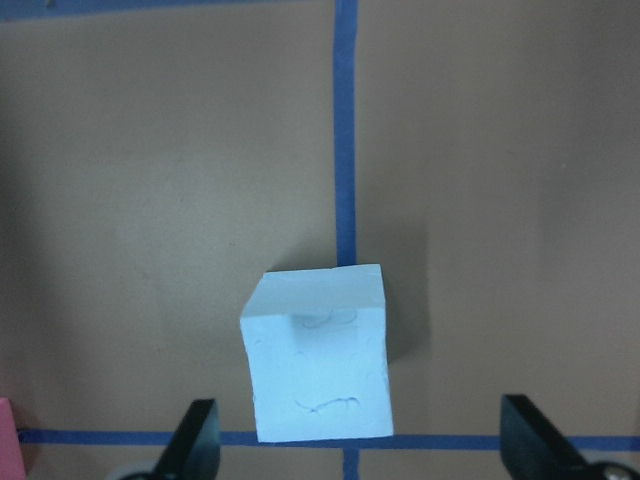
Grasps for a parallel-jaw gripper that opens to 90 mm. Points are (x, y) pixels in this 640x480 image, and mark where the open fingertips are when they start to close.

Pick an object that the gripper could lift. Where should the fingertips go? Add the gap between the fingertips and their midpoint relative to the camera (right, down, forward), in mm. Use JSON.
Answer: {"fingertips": [[241, 347], [408, 340]], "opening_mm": 78, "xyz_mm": [1, 48, 217]}

